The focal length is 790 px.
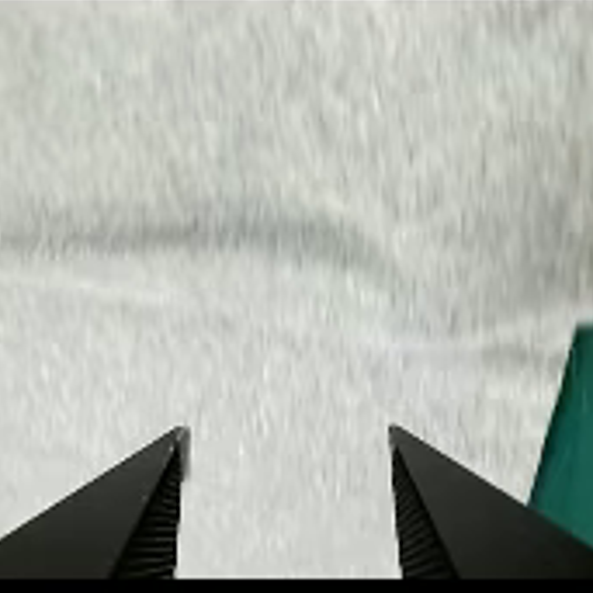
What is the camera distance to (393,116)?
0.732 ft

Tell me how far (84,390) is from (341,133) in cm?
14.2

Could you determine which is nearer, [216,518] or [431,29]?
[431,29]

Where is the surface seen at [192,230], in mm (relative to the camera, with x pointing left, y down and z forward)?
(33, -21, 253)

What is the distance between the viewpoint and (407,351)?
10.09 inches

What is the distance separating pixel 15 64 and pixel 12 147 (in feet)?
0.089

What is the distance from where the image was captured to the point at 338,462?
0.285 m

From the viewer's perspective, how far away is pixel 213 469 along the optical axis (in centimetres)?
30.1

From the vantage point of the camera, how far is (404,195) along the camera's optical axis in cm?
23.2

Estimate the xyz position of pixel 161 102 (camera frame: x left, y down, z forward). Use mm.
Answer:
(40, -57, 235)

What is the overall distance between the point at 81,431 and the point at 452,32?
0.655 feet

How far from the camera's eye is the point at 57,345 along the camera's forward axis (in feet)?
0.952

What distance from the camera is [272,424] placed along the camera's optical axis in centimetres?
28.4

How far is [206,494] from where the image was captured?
1.008 ft

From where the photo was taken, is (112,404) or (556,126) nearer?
(556,126)

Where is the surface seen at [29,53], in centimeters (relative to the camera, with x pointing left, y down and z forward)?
(8.0, -7.3, 23.8)

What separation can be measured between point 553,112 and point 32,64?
5.91 inches

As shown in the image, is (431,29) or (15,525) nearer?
(431,29)

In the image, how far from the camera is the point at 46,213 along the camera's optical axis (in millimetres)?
263

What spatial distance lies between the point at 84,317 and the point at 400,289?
0.114m

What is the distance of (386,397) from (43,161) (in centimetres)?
13.7
